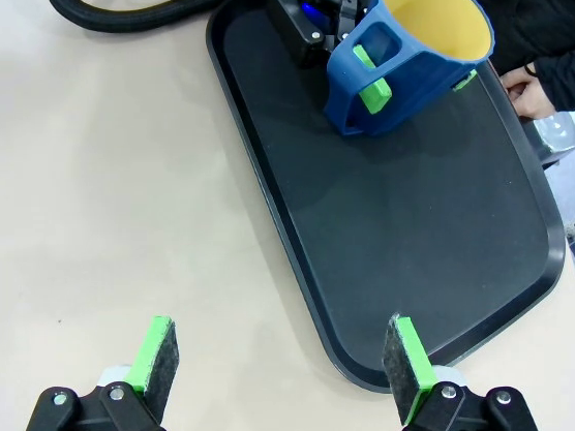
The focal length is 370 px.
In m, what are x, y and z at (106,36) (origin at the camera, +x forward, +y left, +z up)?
(0.268, 0.155, 0.154)

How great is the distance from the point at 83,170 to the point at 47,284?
87mm

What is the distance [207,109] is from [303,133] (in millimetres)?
75

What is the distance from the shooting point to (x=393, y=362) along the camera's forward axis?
11.9cm

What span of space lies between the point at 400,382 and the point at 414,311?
6.33 inches

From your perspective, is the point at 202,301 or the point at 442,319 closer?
the point at 202,301

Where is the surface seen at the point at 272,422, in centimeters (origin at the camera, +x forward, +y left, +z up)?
(22.7, 1.0, -14.1)

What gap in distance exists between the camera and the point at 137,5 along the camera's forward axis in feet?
0.916

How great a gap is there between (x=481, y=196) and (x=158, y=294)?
269 mm

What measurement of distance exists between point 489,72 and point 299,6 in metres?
0.231

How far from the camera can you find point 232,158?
263 mm

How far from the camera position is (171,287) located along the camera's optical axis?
0.236 metres

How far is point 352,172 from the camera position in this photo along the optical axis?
0.900 ft

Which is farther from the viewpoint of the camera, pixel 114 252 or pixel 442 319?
pixel 442 319

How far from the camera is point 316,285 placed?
0.251m

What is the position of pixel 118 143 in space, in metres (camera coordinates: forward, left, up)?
(0.250, 0.124, 0.053)

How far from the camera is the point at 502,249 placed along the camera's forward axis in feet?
0.939

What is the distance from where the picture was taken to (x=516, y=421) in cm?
7.3

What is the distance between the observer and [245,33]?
28.6 centimetres

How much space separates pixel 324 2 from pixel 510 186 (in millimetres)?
232

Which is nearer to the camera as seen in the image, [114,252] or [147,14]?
[114,252]
